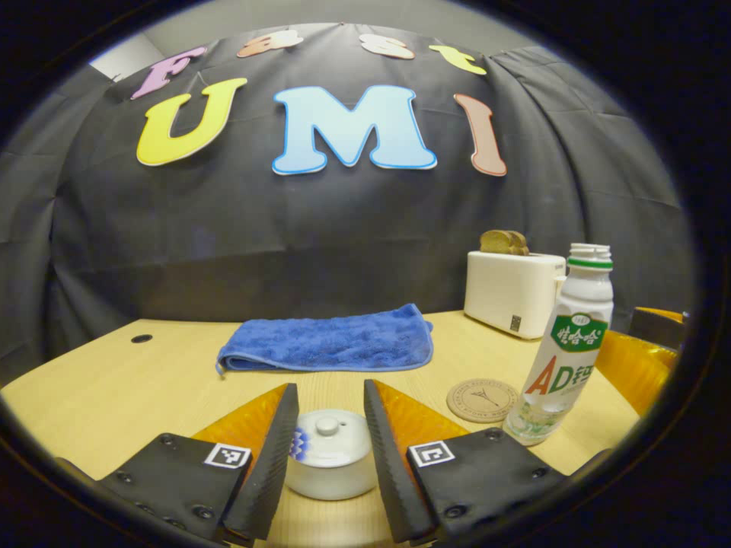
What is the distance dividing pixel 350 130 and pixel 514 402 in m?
0.700

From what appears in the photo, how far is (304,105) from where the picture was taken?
0.507 metres

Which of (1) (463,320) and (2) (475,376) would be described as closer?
(2) (475,376)

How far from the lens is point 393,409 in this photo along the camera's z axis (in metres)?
0.102

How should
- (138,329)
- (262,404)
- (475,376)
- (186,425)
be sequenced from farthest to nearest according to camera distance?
(138,329)
(475,376)
(186,425)
(262,404)

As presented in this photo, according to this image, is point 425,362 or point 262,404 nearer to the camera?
point 262,404

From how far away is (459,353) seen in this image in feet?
1.301

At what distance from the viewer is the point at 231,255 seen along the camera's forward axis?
0.541m

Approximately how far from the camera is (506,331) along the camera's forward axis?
44.1 centimetres

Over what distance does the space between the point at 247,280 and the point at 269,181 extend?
285 millimetres

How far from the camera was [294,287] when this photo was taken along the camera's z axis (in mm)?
585

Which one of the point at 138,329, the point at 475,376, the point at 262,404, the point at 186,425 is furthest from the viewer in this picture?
the point at 138,329

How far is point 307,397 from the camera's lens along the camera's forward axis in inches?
11.20

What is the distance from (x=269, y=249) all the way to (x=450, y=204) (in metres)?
0.477

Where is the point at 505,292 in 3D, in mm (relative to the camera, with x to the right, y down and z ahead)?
(288, 40, 443)

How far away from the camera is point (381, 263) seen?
607mm

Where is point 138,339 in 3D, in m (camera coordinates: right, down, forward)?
(-0.544, 0.183, 0.388)

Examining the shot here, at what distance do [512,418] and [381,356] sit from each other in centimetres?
25.3

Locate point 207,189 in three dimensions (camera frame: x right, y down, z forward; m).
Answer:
(-0.392, -0.253, 0.500)

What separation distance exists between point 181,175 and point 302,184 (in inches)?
13.63

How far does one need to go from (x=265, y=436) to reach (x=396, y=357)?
0.335 metres

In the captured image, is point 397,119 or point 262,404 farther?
point 397,119

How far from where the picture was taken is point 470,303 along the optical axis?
57.8 cm
